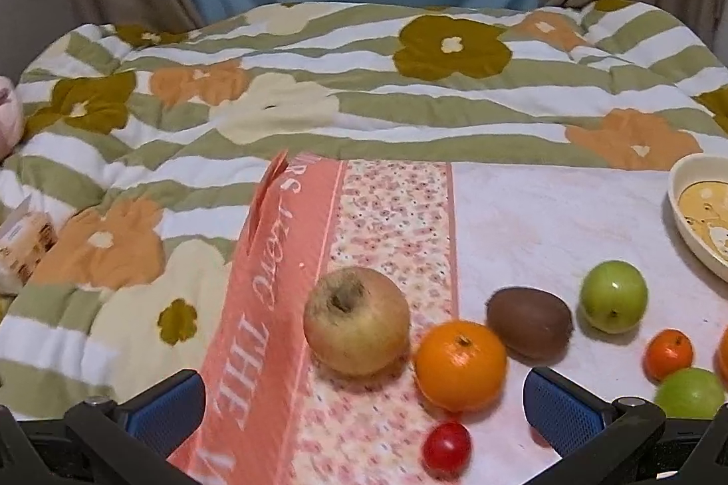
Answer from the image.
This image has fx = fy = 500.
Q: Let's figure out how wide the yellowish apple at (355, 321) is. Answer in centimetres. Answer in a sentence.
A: The yellowish apple at (355, 321) is roughly 7.0 cm across.
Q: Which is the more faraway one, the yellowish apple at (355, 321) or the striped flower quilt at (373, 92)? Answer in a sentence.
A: Out of the yellowish apple at (355, 321) and the striped flower quilt at (373, 92), the one further from the camera is the striped flower quilt.
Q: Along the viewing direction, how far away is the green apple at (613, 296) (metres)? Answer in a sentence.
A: The distance from the camera to the green apple at (613, 296) is 0.324 m.
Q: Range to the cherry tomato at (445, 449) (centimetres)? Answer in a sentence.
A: From where the picture was taken, the cherry tomato at (445, 449) is about 28.1 cm away.
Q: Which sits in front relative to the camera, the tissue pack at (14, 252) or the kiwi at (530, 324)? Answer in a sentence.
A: Of the tissue pack at (14, 252) and the kiwi at (530, 324), nearest the camera position is the kiwi.
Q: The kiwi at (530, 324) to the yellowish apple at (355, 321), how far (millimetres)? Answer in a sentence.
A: The direct distance between the kiwi at (530, 324) and the yellowish apple at (355, 321) works out to 121 mm.
